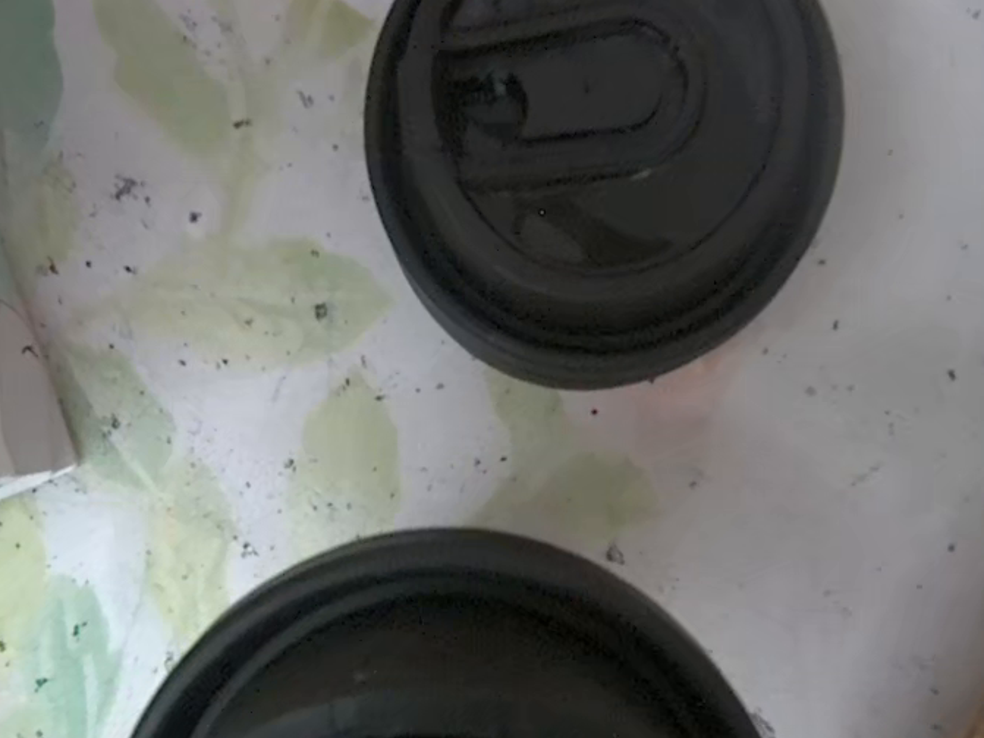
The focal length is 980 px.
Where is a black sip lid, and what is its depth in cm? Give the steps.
Pixel: (604, 91)
Opposite edges: (388, 230), (822, 13)
Apparent span = √((822 − 388)² + (230 − 13)²) = 485 px
Real span ≈ 8.5 cm
Distance from the camera = focal length × real span ÷ apparent span = 980 × 8.5 ÷ 485 = 17.2 cm
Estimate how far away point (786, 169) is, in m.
0.17
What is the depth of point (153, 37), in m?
0.22
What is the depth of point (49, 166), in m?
0.23
